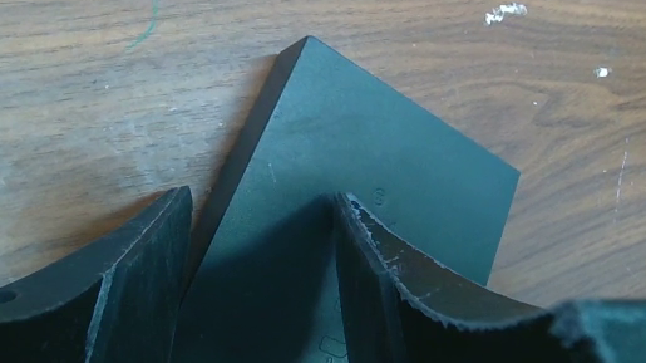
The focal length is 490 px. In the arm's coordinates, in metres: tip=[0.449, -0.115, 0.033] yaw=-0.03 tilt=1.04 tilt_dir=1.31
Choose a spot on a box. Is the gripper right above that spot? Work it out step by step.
Box: pixel (370, 153)
Where the gripper would land: (262, 201)
Gap right in the image ~ 0.034 m
Gap up in the image ~ 0.015 m
Image right, in the arm's axes = (cos(yaw), sin(yaw)) = (cos(-0.03), sin(-0.03)) = (1.000, -0.030)
Image up, in the arm's axes = (-sin(yaw), cos(yaw)) = (0.030, 1.000)
Move = gap right * image right + gap up * image up = 0.034 * (1.000, -0.030) + 0.015 * (0.030, 1.000) = (0.034, 0.014) m
Goal = tip + move = (0.449, -0.115) + (0.034, 0.014) = (0.483, -0.101) m
Length of the move = sqrt(0.034**2 + 0.014**2) = 0.037 m
Lined up (within 0.02 m)? 0.037 >= 0.02, so no
